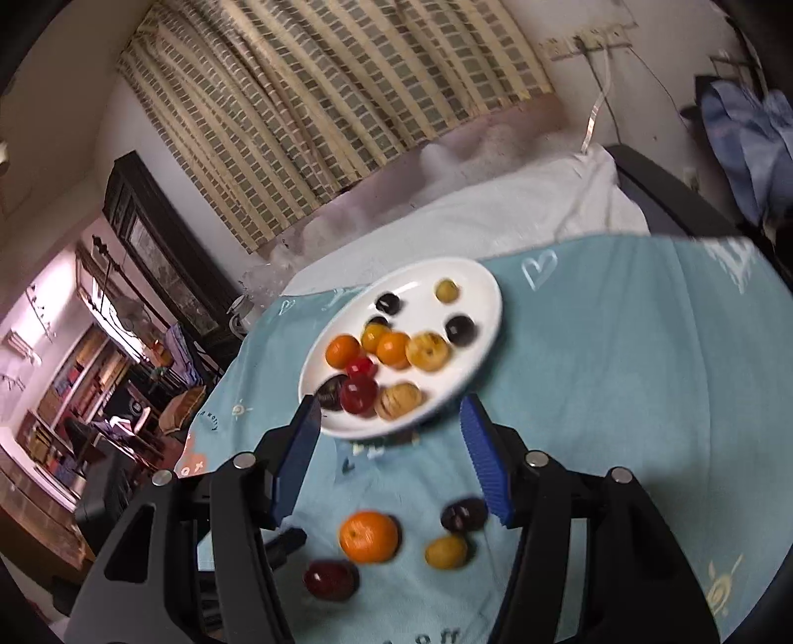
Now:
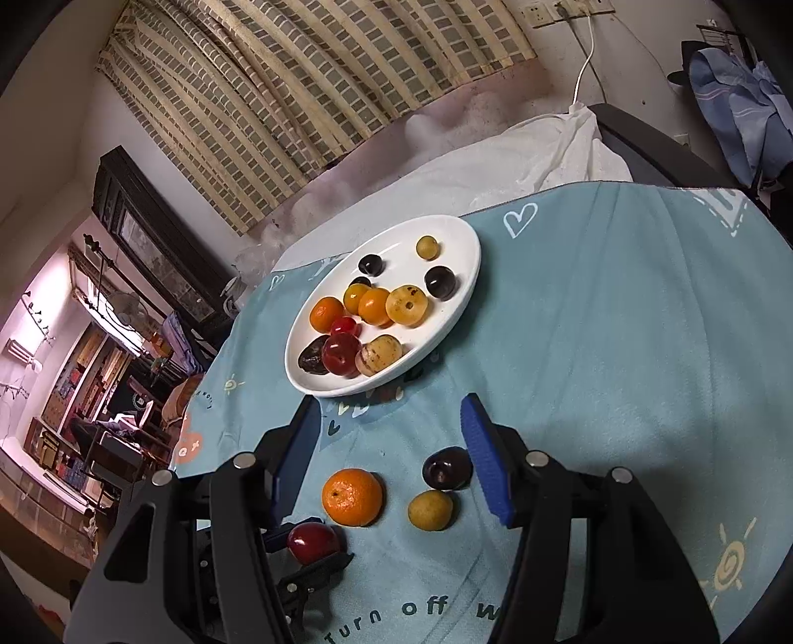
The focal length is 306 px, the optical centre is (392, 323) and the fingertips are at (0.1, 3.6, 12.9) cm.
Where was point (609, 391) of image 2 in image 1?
[619, 446]
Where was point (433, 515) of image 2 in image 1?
[448, 556]
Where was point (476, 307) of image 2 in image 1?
[494, 357]
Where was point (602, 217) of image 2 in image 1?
[620, 272]
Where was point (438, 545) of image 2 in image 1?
[452, 583]
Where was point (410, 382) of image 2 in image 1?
[427, 427]
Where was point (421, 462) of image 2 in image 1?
[437, 506]
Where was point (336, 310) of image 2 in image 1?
[352, 349]
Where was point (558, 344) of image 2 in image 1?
[574, 400]
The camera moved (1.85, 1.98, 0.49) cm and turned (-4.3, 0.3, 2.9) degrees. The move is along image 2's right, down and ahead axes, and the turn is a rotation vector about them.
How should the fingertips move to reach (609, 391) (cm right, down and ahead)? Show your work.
Same point in image 1: (619, 446)
Lens distortion: too large to triangulate
Depth: about 13.6 cm
Right of the camera: about 12.1 cm
Down from the camera: about 3.8 cm
Offset = (right, down, depth) - fingertips = (12.1, 3.8, 13.6) - (0.1, 3.6, 12.9) = (12.0, 0.2, 0.7) cm
Would closing now pinch that exact spot? no
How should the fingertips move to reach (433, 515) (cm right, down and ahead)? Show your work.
Same point in image 1: (448, 556)
Lens distortion: too large to triangulate
Depth: about 15.2 cm
Right of the camera: about 2.4 cm
Down from the camera: about 11.2 cm
Offset = (right, down, depth) - fingertips = (2.4, 11.2, 15.2) - (0.1, 3.6, 12.9) = (2.3, 7.6, 2.3) cm
Would closing now pinch that exact spot? no
